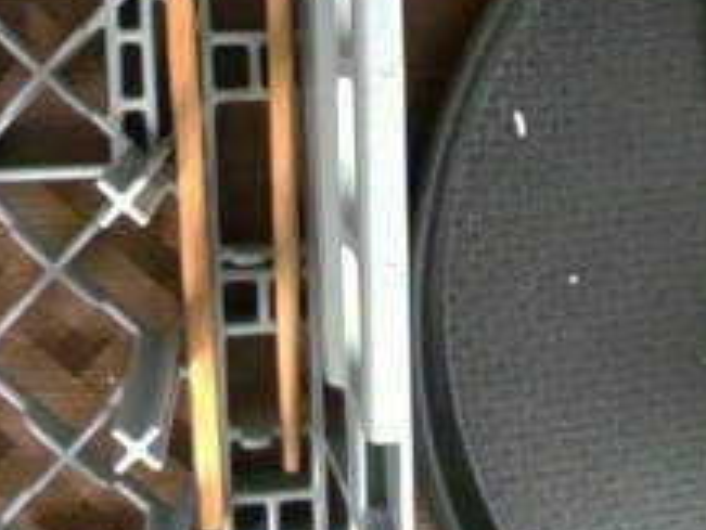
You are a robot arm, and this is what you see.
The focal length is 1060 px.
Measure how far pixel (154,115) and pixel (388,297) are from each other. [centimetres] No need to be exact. 11
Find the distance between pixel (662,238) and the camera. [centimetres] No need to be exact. 33
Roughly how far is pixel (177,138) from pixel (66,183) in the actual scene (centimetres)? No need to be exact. 4
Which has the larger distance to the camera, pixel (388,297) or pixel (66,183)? pixel (66,183)
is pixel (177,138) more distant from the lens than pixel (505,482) no
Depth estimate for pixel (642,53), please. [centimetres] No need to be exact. 32
